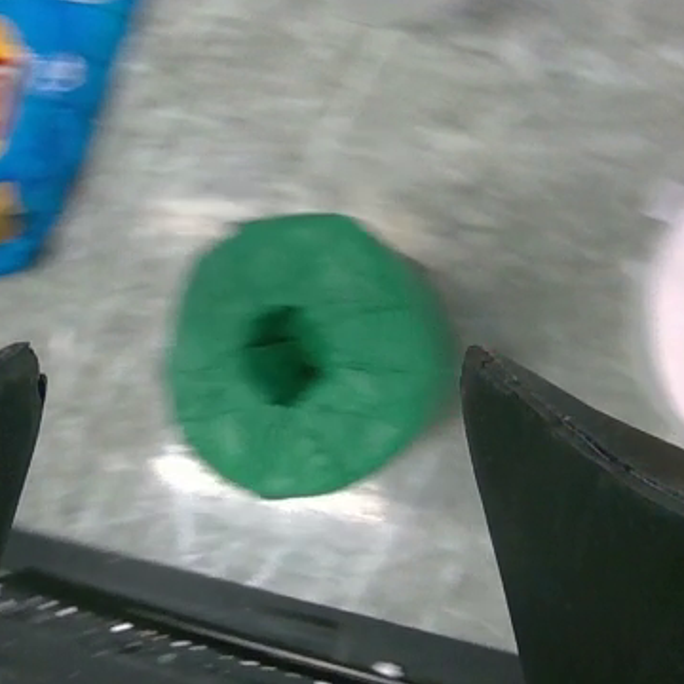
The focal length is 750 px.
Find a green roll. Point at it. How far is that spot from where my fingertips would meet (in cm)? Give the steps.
Where the fingertips would meet: at (248, 366), depth ≈ 14.9 cm
Green roll: at (312, 348), depth ≈ 29.5 cm
Ahead = object depth − fingertip depth = 29.5 − 14.9 = 14.6 cm
Right of the fingertips ≈ 2.0 cm
Down from the fingertips ≈ 1.1 cm
Distance = √(ahead² + right² + down²) = √(14.6² + 2.0² + 1.1²) = 14.8 cm
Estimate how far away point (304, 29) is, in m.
0.420
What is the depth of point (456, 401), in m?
0.373
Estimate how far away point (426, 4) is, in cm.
38.3
